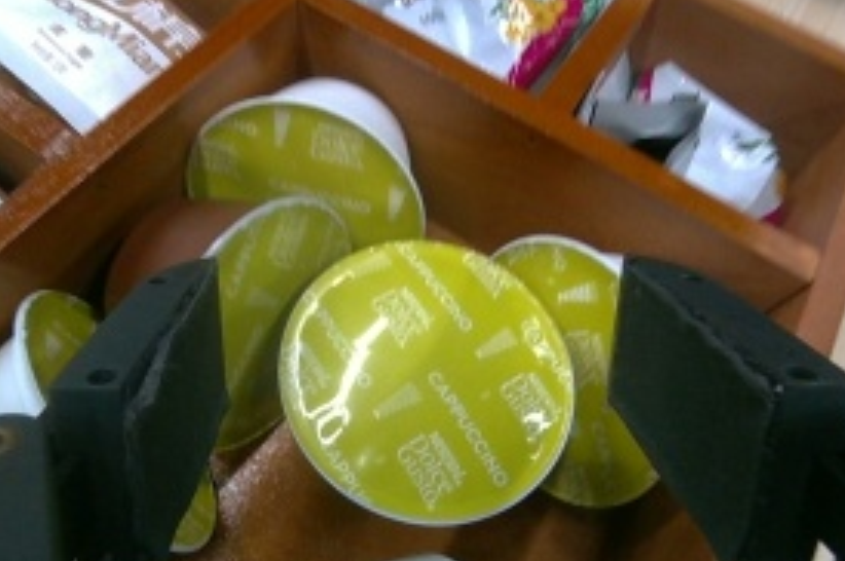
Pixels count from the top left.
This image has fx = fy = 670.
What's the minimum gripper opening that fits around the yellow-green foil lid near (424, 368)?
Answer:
about 2.1 in
